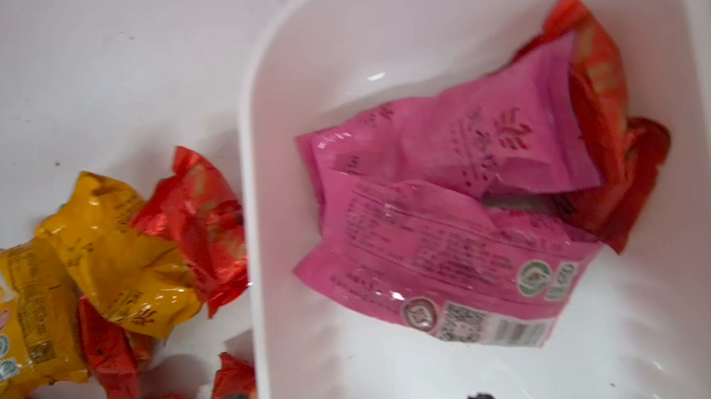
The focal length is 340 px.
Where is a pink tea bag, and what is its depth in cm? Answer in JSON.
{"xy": [467, 272], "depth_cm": 13.6}
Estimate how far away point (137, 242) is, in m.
0.209
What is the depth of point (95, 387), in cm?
26.0
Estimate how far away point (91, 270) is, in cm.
19.2
